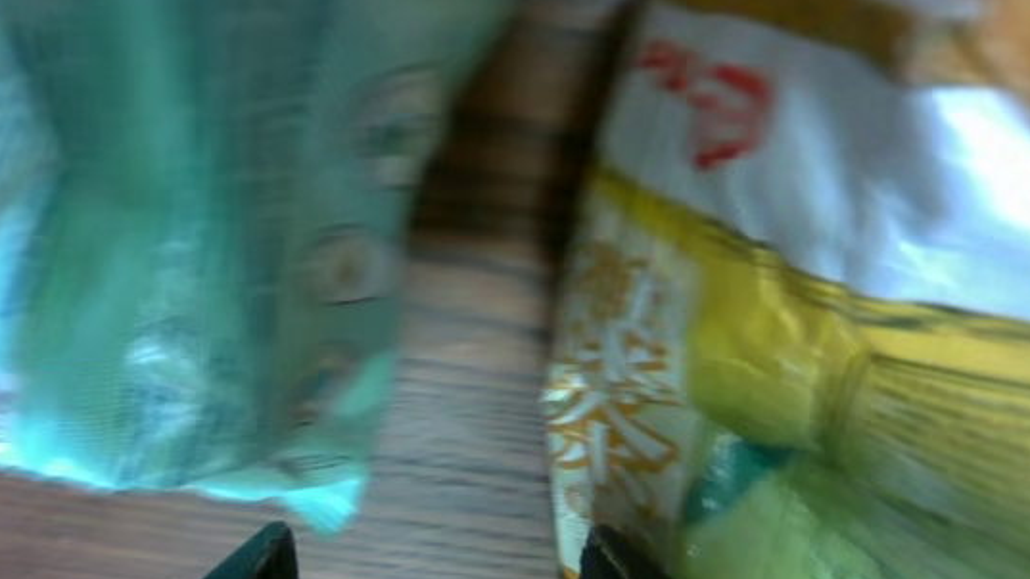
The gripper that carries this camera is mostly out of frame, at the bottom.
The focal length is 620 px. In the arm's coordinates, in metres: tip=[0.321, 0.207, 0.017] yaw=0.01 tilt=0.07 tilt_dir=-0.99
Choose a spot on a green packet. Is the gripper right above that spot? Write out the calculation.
Green packet: at (116, 305)
Spot straight below the gripper: (430, 454)
Gap right in the image ~ -0.036 m
Gap up in the image ~ 0.045 m
Image right, in the arm's axes = (cos(yaw), sin(yaw)) = (cos(0.01), sin(0.01)) = (1.000, 0.010)
Image up, in the arm's axes = (-sin(yaw), cos(yaw)) = (-0.010, 1.000)
Move = gap right * image right + gap up * image up = -0.036 * (1.000, 0.010) + 0.045 * (-0.010, 1.000) = (-0.036, 0.045) m
Goal = tip + move = (0.321, 0.207) + (-0.036, 0.045) = (0.285, 0.252) m
Length of the move = sqrt((-0.036)**2 + 0.045**2) = 0.058 m
Lined up (within 0.02 m)? 0.058 >= 0.02, so no
